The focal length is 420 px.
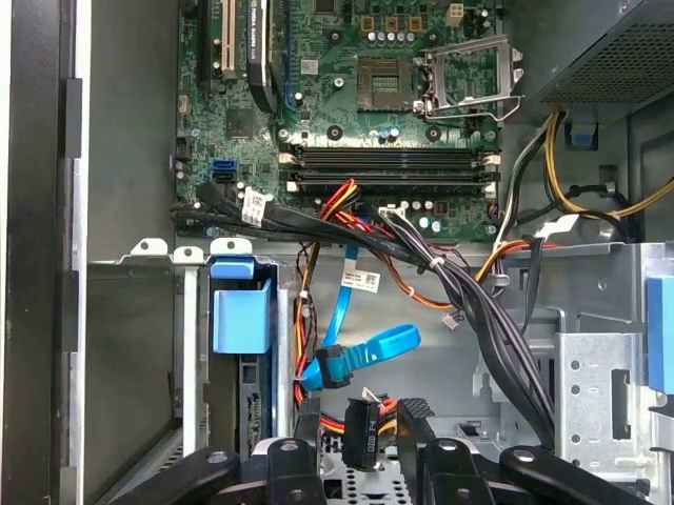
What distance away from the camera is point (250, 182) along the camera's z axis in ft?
1.033

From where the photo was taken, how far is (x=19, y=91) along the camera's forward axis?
0.158 m

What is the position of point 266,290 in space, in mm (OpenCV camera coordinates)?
(-29, 14, 179)

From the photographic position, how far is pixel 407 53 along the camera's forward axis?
318 millimetres

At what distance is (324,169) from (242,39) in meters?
0.120

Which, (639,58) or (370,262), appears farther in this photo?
(370,262)

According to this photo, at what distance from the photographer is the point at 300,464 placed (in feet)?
0.337

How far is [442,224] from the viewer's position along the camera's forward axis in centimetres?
31.3

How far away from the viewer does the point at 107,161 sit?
0.685 feet

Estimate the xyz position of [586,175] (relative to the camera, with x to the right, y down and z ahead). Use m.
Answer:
(0.199, -0.065, 0.327)

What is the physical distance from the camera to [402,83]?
0.316 metres

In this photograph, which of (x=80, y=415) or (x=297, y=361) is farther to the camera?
(x=297, y=361)

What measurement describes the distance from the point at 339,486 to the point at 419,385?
125 millimetres

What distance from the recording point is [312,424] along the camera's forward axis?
0.431 feet

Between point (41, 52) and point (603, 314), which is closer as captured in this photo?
point (41, 52)

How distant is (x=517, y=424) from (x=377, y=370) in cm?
10.6

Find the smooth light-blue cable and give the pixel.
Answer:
(369, 350)

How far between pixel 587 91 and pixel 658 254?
15.0cm
